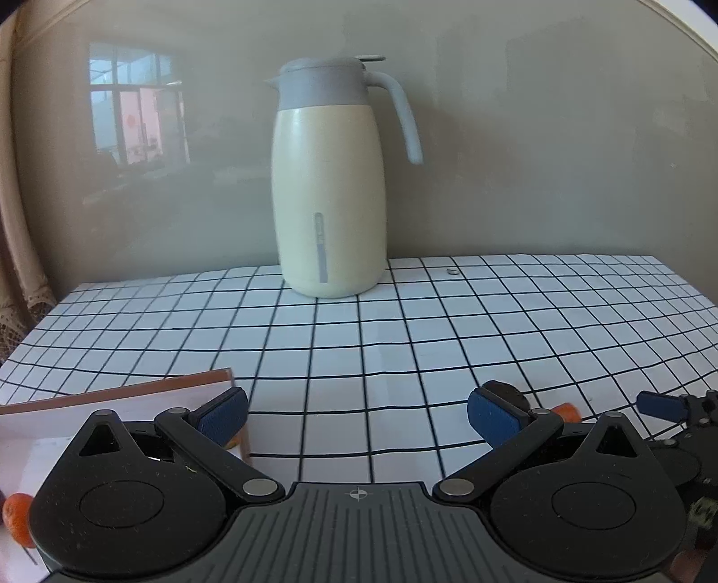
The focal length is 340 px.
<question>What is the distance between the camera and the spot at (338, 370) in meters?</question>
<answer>0.289 metres</answer>
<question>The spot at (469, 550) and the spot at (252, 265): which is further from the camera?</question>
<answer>The spot at (252, 265)</answer>
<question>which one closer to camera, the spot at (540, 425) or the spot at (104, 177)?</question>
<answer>The spot at (540, 425)</answer>
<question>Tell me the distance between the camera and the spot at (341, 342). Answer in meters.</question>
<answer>0.320 metres</answer>
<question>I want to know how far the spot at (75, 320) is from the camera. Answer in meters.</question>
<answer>0.362 metres</answer>
